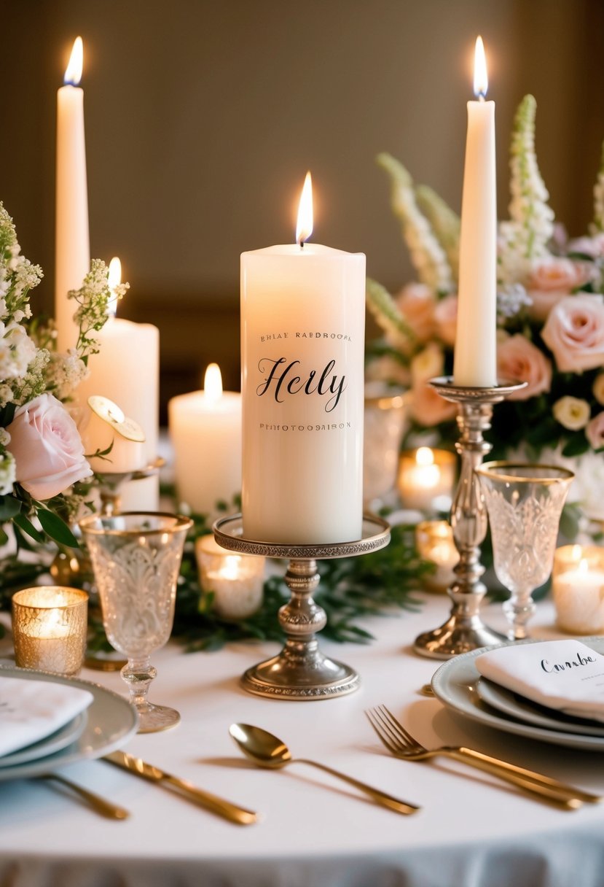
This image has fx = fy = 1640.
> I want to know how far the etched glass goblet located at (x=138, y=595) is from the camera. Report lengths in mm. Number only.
1009
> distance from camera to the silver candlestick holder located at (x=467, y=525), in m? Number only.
1.157
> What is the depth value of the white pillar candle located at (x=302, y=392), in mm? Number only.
1042
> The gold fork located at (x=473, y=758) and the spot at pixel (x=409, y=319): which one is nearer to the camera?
gold fork located at (x=473, y=758)
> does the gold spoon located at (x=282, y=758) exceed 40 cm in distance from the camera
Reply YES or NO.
YES
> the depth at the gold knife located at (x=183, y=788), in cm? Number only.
90.5
